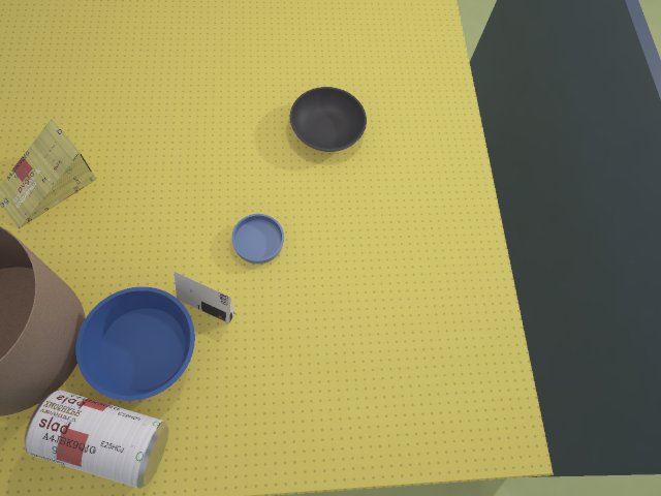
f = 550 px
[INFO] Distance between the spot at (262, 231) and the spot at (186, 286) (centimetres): 12.4
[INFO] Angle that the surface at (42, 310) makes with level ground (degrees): 90
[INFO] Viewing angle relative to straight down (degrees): 23
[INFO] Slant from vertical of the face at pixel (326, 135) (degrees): 90
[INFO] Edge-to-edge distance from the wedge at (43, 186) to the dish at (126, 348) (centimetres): 16.0
